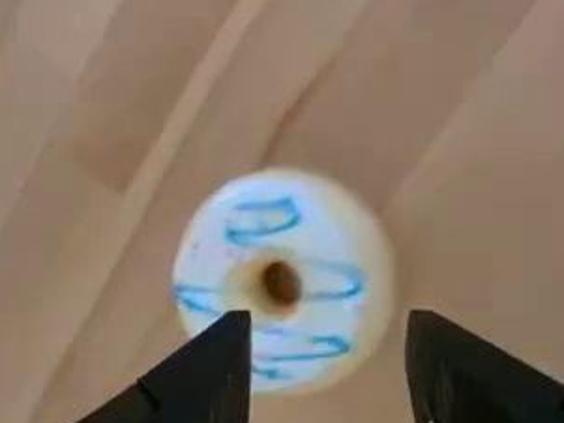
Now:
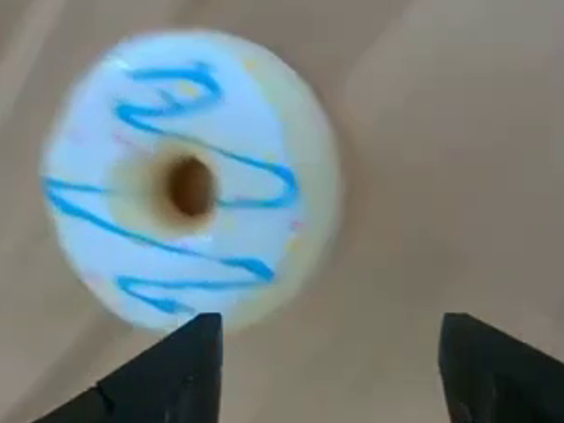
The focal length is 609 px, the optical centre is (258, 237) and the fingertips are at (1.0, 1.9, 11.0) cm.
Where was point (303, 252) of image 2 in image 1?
[368, 329]
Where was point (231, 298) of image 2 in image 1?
[316, 365]
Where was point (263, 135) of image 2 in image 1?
[332, 246]
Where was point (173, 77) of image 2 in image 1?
[267, 208]
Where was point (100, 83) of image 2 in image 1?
[214, 214]
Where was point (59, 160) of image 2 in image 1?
[183, 271]
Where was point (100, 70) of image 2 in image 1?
[214, 203]
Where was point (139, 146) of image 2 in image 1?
[244, 259]
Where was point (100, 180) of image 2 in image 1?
[216, 284]
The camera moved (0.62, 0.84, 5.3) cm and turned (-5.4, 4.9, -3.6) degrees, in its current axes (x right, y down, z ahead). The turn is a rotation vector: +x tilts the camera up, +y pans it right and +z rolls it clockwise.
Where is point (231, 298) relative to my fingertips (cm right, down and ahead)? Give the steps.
Match in image 1: (316, 365)
Lens distortion: small
Without the rotation = (316, 365) rotated by (5.4, -4.9, 3.6) degrees = (257, 307)
Disparity in x = 257 - 231 = 26 px
Pixels from centre = 257 - 258 = -1 px
Depth = (focal length * move right - pixels from centre * move ahead) / disparity = (609 * 0.62 - (-1) * 5.3) / 26 = (377.58 - (-5.3)) / 26 = 382.88 / 26 = 14.7 cm
Right of the camera = (x - centre x) * depth / focal length = (231 - 258) * 14.7 / 609 = -0.7 cm
Down from the camera = (y - centre y) * depth / focal length = (298 - 237) * 14.7 / 609 = 1.5 cm
From the fingertips = (right, down, depth) - fingertips = (-0.7, 1.5, 14.7) - (1.0, 1.9, 11.0) = (-1.7, -0.4, 3.7) cm
Would closing now pinch that exact spot? no
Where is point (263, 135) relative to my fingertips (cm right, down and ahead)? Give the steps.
Match in image 1: (332, 246)
Lens distortion: small
Without the rotation = (332, 246) rotated by (5.4, -4.9, 3.6) degrees = (281, 192)
Disparity in y = 192 - 135 = 57 px
Pixels from centre = 192 - 237 = -45 px
Depth = (focal length * move down - pixels from centre * move ahead) / disparity = (609 * 0.84 - (-45) * 5.3) / 57 = (511.56 - (-238.5)) / 57 = 750.06 / 57 = 13.2 cm
Right of the camera = (x - centre x) * depth / focal length = (263 - 258) * 13.2 / 609 = 0.1 cm
Down from the camera = (y - centre y) * depth / focal length = (135 - 237) * 13.2 / 609 = -2.2 cm
From the fingertips = (right, down, depth) - fingertips = (0.1, -2.2, 13.2) - (1.0, 1.9, 11.0) = (-0.9, -4.1, 2.2) cm
Would closing now pinch that exact spot? no
